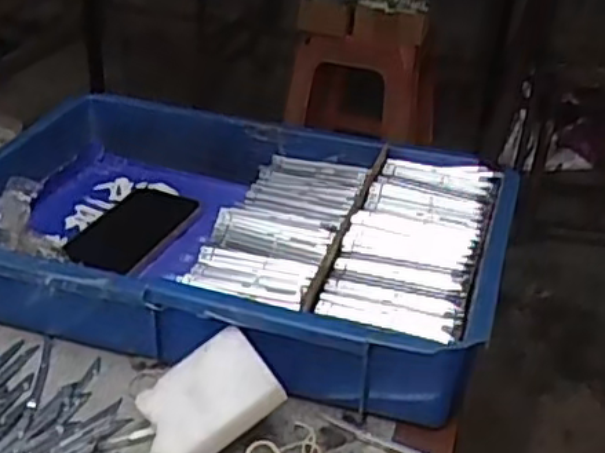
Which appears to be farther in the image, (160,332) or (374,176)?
(374,176)

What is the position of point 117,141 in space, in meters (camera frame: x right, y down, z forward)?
(-0.178, -0.082, 0.784)

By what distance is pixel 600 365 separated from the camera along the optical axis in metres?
1.480

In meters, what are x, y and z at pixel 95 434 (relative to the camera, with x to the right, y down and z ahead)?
(-0.126, 0.127, 0.495)

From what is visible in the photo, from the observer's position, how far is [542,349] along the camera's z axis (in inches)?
58.89

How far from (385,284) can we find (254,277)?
0.320 ft

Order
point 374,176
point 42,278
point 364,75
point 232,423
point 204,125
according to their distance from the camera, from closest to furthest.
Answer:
point 232,423, point 42,278, point 374,176, point 204,125, point 364,75

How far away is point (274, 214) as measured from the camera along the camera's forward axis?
2.114 ft

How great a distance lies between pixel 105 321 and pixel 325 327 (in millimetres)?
162

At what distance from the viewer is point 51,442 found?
1.602 feet

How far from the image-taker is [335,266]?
1.867 feet

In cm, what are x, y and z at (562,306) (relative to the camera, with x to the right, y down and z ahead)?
(51.5, 15.8, 161.0)

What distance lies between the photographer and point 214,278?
1.920ft

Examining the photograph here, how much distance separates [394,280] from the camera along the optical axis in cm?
55.8

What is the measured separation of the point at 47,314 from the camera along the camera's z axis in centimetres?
57.9

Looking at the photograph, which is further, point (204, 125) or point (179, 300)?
point (204, 125)

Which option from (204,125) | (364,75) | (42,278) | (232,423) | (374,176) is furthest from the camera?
(364,75)

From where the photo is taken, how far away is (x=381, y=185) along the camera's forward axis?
0.653 metres

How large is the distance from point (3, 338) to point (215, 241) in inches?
6.65

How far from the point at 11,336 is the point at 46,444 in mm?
127

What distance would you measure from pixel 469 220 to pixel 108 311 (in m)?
0.272

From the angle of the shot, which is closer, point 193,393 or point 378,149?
point 193,393

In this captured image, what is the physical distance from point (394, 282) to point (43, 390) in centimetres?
25.1
